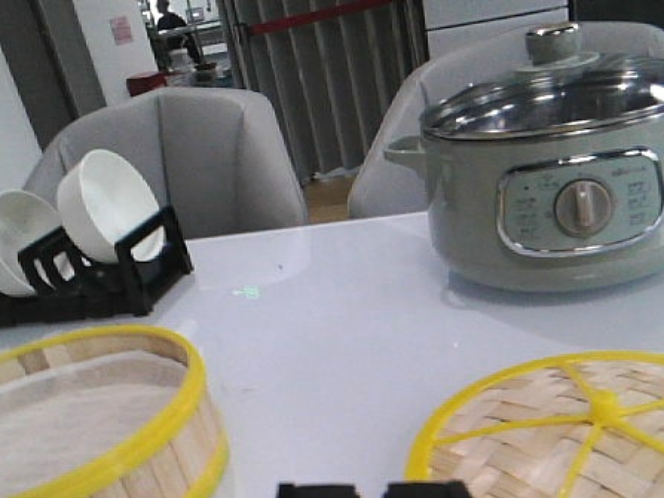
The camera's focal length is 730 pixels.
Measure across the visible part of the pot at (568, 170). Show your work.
Actual size ≈ 20.1 cm
Edges: (514, 289), (594, 54)
Size in the image = √((594 − 514)² + (289 − 54)²) = 248 px
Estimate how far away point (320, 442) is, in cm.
48.4
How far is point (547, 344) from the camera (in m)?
0.543
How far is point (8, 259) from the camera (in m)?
0.756
